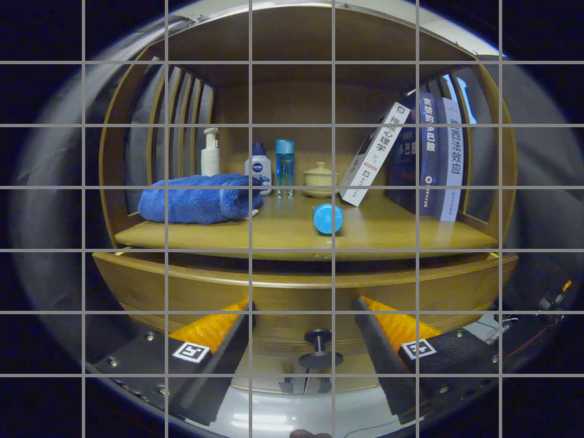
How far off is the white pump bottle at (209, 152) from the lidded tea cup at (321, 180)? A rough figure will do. Around 0.25 metres, point to point.
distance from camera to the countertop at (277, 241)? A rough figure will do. The depth is 0.20 metres.
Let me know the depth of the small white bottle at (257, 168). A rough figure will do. I'd say 0.43 metres.
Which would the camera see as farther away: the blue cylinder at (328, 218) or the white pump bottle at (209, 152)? I'd go with the white pump bottle.
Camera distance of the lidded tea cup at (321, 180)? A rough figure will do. About 0.40 metres.
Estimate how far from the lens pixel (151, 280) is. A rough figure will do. Pixel (151, 280) sits about 0.14 metres away.
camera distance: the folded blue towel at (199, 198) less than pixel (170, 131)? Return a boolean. true
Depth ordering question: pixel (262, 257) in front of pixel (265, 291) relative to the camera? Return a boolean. false
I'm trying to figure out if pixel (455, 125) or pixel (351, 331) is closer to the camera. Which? Pixel (351, 331) sits closer.
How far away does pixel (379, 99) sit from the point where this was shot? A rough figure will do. Roughly 0.42 metres from the viewpoint.
